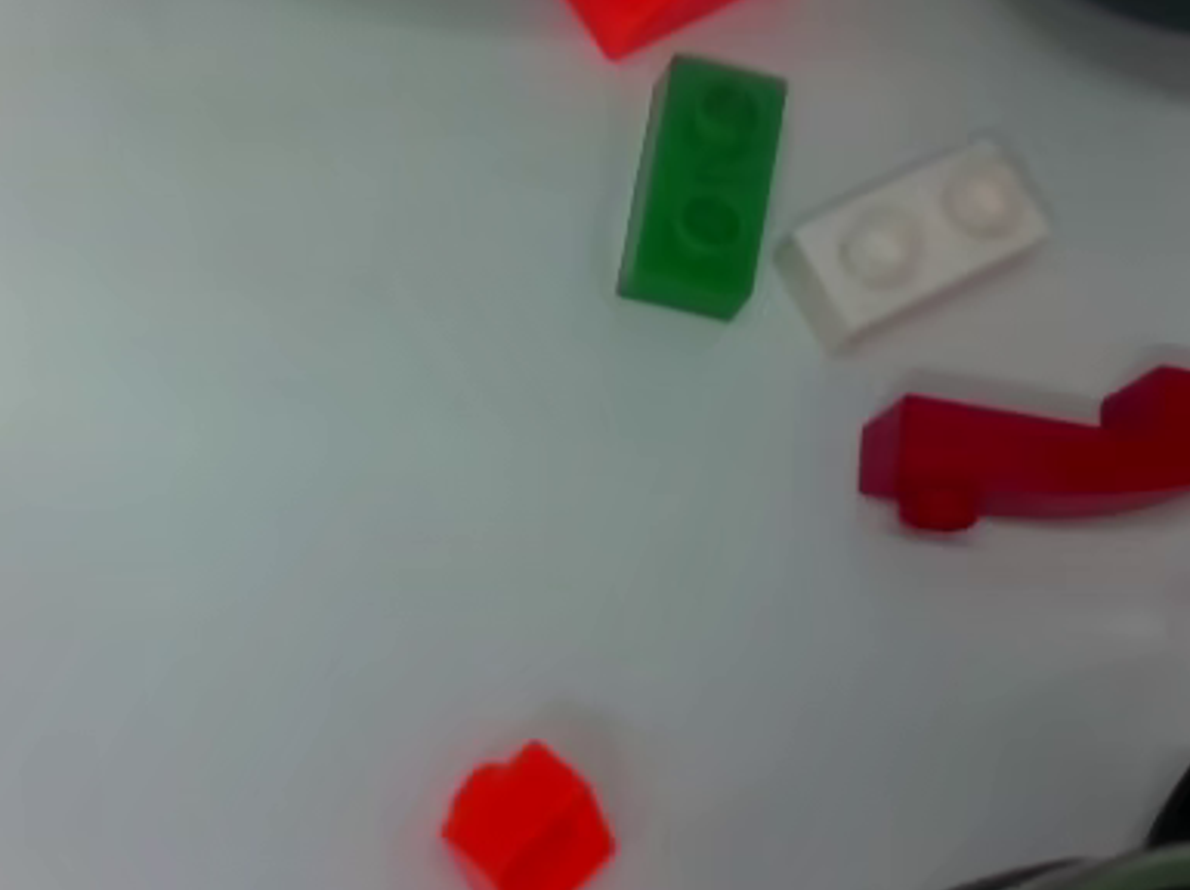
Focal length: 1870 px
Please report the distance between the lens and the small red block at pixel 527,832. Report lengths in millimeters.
Somewhere near 218 millimeters.
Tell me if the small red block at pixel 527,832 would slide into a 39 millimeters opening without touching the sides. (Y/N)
Y
